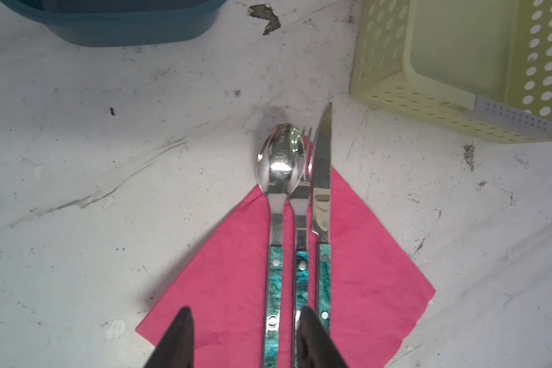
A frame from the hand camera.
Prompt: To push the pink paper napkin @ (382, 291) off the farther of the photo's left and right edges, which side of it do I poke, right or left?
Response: Right.

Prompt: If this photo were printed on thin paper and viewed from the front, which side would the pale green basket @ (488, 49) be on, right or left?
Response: Right.

